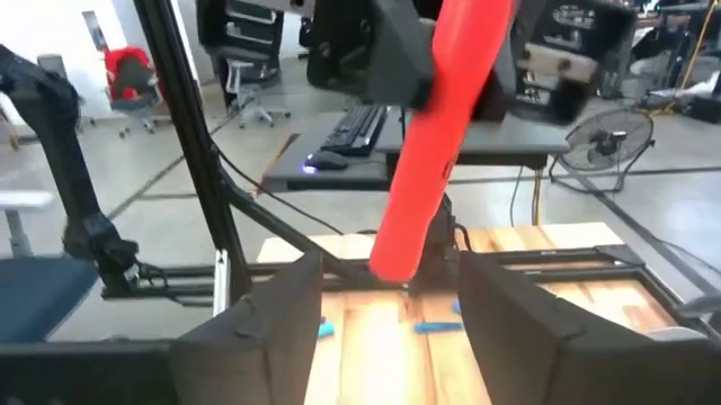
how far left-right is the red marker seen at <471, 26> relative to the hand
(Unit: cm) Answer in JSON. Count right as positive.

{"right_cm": 1.7}

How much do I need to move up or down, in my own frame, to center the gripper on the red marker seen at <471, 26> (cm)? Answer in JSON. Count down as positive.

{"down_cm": -6.5}

